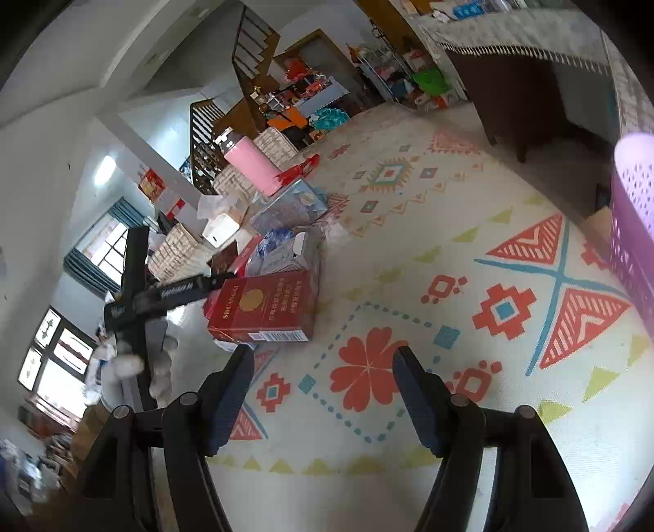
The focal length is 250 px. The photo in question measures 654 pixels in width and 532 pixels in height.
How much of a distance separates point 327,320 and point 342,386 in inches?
2.29

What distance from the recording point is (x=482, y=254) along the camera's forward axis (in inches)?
5.29

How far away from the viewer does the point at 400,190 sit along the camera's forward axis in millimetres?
232

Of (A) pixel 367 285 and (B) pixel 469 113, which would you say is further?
(B) pixel 469 113

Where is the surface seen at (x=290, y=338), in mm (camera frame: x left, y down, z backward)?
(24, 41, -182)

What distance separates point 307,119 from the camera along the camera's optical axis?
241.3 cm

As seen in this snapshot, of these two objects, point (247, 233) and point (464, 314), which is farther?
point (247, 233)

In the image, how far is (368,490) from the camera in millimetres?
94

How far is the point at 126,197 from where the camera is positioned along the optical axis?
5250 millimetres

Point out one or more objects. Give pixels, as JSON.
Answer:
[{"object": "lilac perforated basket", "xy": [634, 213]}]

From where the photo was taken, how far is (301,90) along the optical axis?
2447 millimetres

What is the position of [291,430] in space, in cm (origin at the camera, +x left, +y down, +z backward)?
(2.1, 10.0, -14.8)

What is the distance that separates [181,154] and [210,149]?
4.453 feet

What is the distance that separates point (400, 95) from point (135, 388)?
4128 millimetres

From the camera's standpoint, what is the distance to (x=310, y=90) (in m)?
2.312

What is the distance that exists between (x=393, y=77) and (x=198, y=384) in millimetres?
4137

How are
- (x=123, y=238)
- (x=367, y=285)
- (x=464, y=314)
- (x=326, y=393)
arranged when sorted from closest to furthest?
(x=464, y=314) → (x=326, y=393) → (x=367, y=285) → (x=123, y=238)

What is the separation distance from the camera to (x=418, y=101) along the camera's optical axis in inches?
85.89
